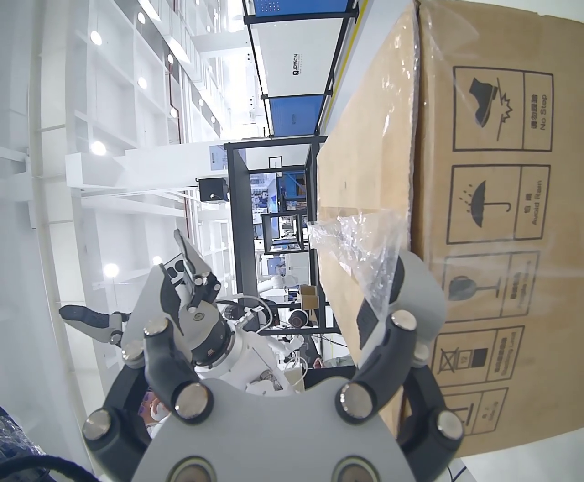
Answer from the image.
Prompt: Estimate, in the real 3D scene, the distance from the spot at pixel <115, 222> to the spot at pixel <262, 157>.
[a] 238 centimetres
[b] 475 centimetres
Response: a

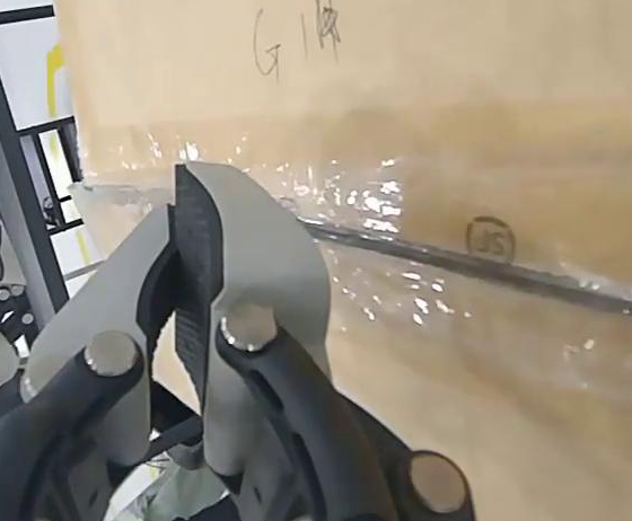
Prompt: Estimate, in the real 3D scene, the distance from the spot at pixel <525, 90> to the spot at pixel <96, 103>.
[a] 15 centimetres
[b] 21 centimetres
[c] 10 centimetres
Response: b

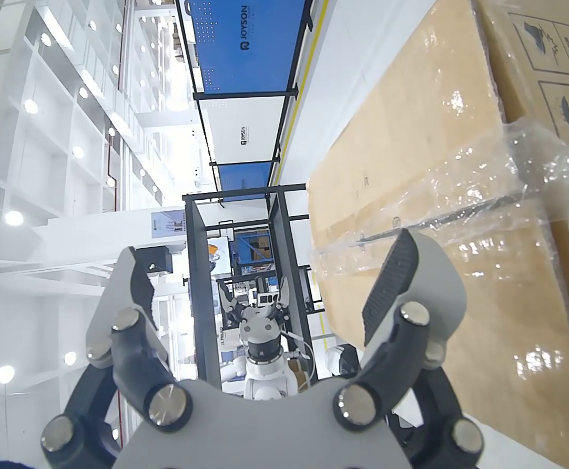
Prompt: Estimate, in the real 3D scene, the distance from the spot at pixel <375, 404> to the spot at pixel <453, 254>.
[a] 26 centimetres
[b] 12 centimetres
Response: b

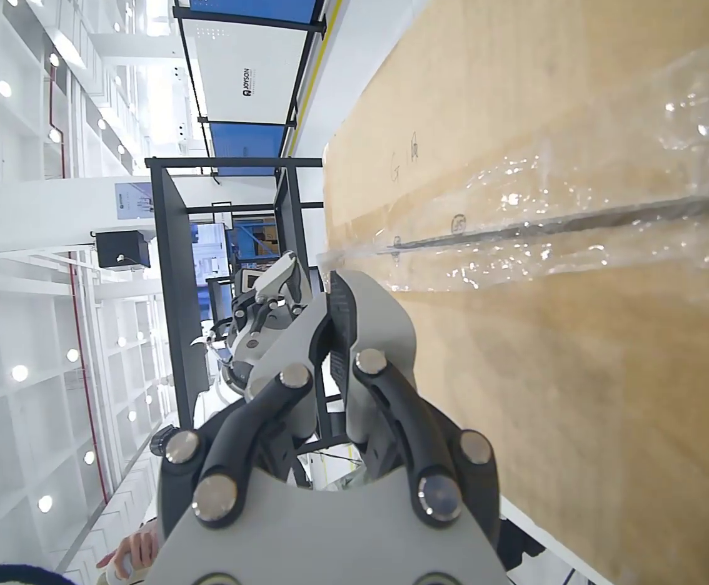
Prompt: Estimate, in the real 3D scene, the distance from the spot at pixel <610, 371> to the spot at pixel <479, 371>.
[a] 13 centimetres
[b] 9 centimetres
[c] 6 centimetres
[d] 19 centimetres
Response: c

